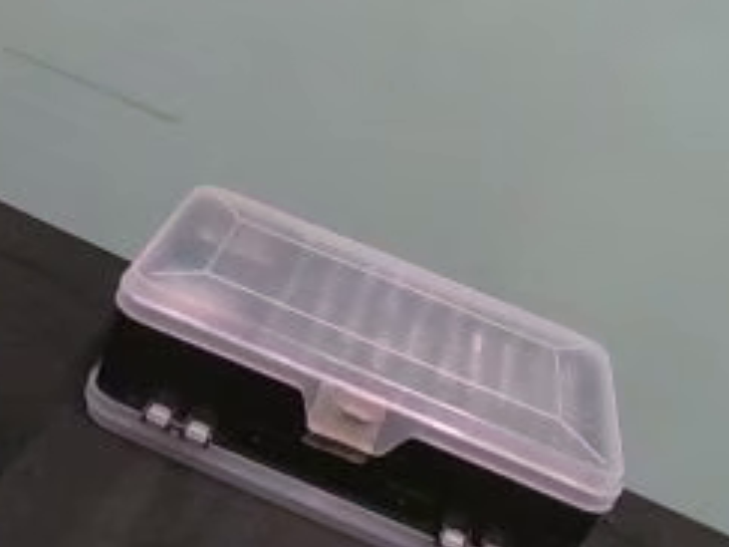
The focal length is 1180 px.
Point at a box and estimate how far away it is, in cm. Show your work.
Position in the image: (285, 357)
Opposite edges: (121, 288), (616, 498)
Apparent span = sqrt((616 - 121)^2 + (498 - 288)^2) = 538 px
True span ≈ 15.1 cm
Depth = focal length * true span / apparent span = 1180 * 15.1 / 538 = 33.1 cm
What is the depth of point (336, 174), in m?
0.696
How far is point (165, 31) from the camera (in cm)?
70.1
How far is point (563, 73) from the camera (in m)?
0.630
